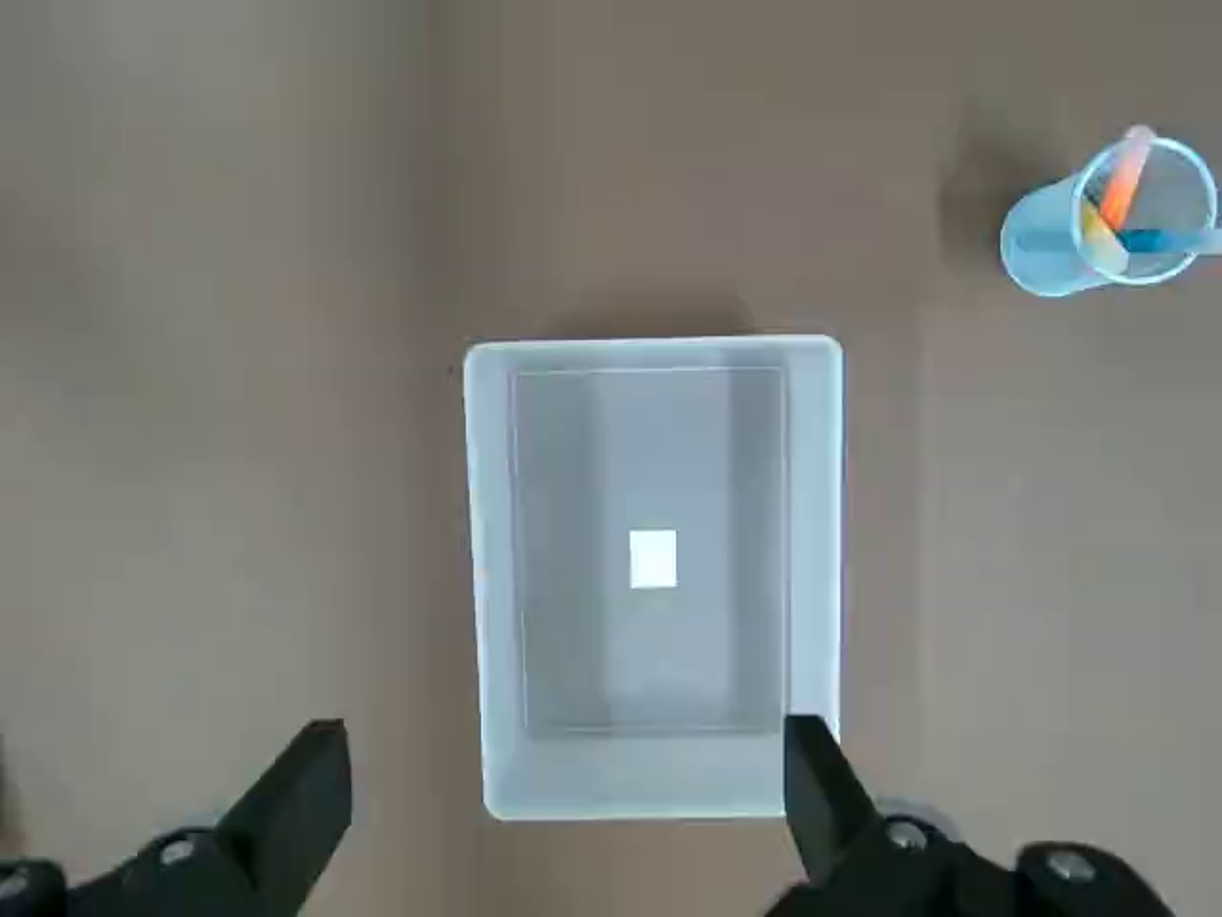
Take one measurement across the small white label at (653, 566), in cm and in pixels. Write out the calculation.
Real span ≈ 4.5 cm
Edge pixels: (653, 530), (653, 587)
Apparent span = 587 − 530 = 57 px
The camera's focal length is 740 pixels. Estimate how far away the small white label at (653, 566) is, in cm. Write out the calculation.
Distance = focal length × real span / apparent span = 740 × 4.5 / 57 = 58.4 cm
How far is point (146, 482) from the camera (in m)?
0.582
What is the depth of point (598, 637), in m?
0.584
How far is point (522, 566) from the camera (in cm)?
58.0
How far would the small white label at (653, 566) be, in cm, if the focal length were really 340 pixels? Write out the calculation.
Distance = focal length × real span / apparent span = 340 × 4.5 / 57 = 26.8 cm
